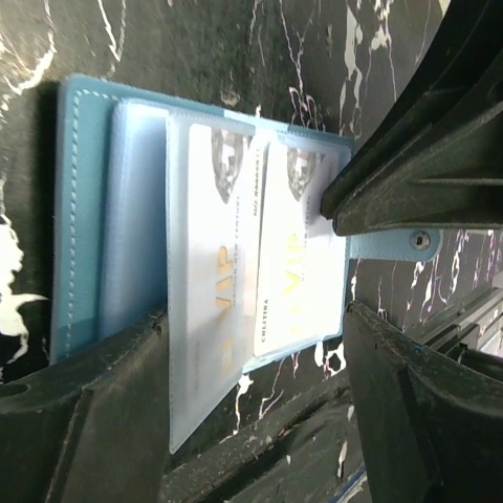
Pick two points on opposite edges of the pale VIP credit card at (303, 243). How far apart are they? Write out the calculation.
True size ~ 9.1 cm
Edges: (297, 345), (309, 142)
Size in pixels = sqrt((309 - 297)**2 + (345 - 142)**2) = 203 px
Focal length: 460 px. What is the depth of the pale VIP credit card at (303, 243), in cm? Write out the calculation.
Depth = focal length * true size / size in pixels = 460 * 9.1 / 203 = 20.6 cm
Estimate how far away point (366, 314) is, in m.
0.125
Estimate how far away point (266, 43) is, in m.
0.172
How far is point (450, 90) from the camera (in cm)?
18.0
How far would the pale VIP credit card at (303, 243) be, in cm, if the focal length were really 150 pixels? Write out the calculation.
Depth = focal length * true size / size in pixels = 150 * 9.1 / 203 = 6.7 cm
